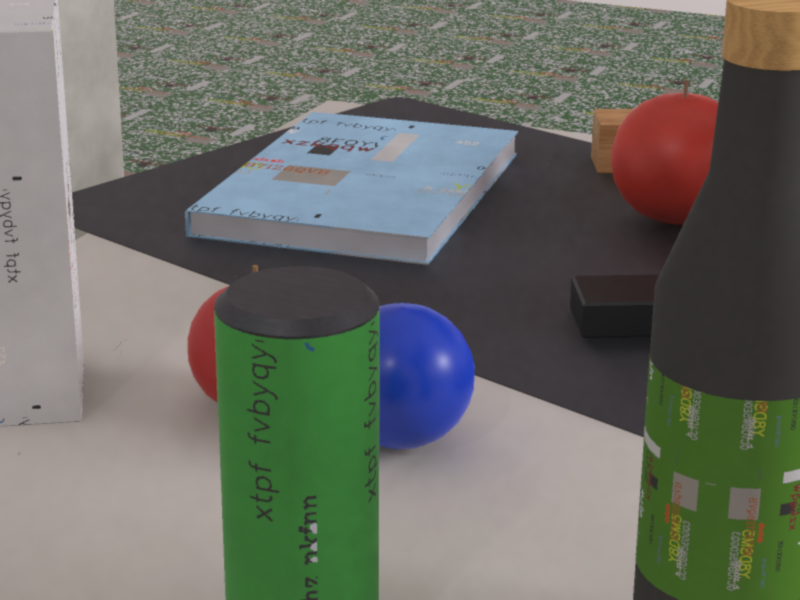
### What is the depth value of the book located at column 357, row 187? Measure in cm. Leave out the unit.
99.7

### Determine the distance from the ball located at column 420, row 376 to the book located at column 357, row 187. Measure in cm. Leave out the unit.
32.5

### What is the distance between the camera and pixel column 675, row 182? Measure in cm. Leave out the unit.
94.8

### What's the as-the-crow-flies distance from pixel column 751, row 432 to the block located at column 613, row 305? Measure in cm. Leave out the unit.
31.7

